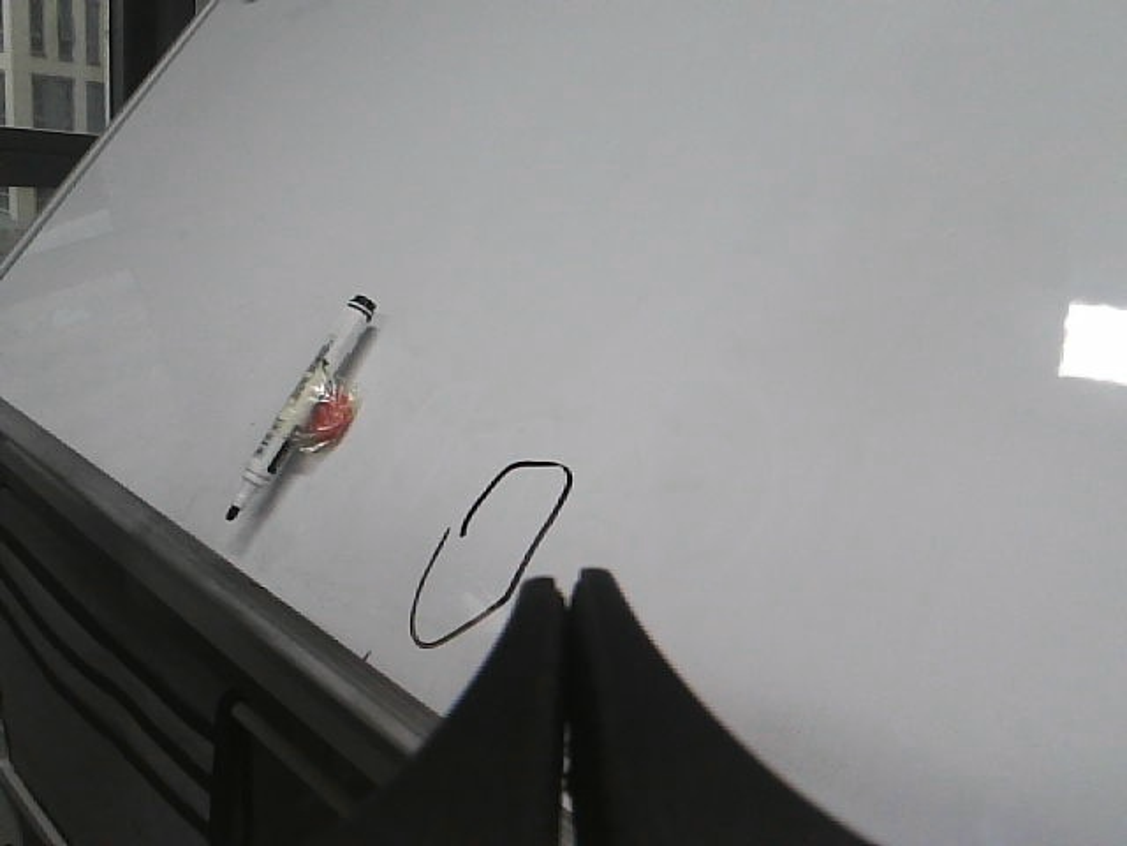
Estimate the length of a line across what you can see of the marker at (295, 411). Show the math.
True span: about 13.8 cm
Edges: (229, 520), (366, 298)
Span in the image = sqrt((366 - 229)^2 + (520 - 298)^2) = 261 px
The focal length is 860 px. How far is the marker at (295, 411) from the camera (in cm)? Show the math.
Depth = focal length * true span / span in the image = 860 * 13.8 / 261 = 45.5 cm
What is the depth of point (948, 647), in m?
0.286
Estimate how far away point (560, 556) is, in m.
0.369
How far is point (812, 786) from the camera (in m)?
0.286
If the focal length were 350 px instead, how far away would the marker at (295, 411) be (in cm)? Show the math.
Depth = focal length * true span / span in the image = 350 * 13.8 / 261 = 18.5 cm
